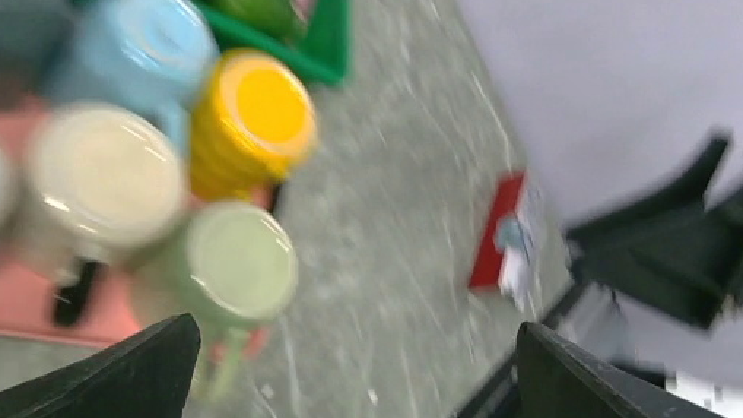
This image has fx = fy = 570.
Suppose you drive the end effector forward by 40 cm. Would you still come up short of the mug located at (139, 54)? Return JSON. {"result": false}
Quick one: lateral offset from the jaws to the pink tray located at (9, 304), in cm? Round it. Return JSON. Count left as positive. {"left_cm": 21}
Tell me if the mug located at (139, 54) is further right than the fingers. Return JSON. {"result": false}
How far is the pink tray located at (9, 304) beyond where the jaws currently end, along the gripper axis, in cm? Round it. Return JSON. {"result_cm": 11}
